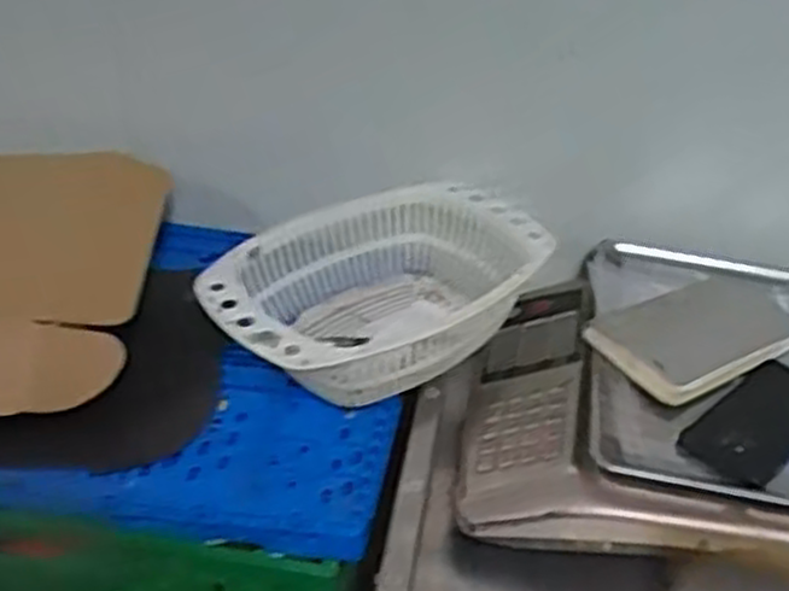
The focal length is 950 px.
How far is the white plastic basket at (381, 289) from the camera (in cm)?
86.1
